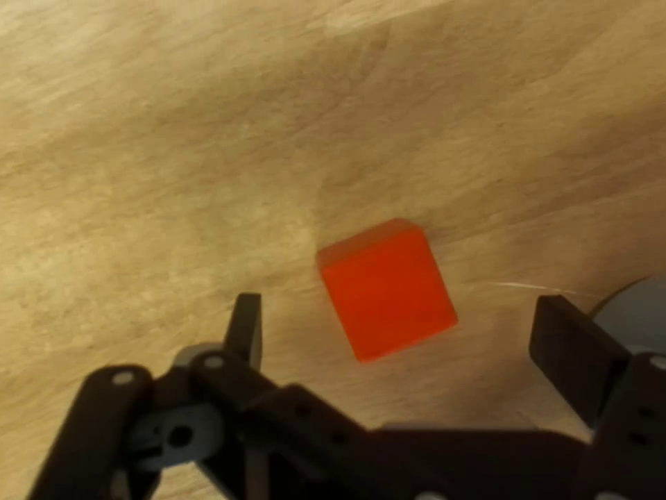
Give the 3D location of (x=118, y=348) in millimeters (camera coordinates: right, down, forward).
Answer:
(-76, 35, 174)

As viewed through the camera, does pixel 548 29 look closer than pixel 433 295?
No

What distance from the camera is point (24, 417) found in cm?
17.5

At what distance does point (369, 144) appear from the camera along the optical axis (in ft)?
0.56

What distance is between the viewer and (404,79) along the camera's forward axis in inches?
6.69

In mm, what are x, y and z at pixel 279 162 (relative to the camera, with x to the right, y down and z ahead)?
(-18, -29, 170)

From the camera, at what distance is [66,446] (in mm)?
85

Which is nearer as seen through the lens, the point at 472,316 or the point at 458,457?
the point at 458,457

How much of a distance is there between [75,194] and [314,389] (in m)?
0.11

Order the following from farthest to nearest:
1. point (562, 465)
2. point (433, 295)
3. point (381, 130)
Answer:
point (381, 130)
point (433, 295)
point (562, 465)

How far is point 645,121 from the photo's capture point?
0.591 ft

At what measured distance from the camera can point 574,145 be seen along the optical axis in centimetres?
17.9

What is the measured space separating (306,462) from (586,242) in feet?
0.47

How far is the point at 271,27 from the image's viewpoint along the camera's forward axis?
0.16 meters

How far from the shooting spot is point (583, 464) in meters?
0.08

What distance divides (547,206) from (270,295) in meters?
0.10

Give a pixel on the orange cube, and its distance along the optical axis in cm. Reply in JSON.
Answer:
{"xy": [390, 298], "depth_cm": 15.1}
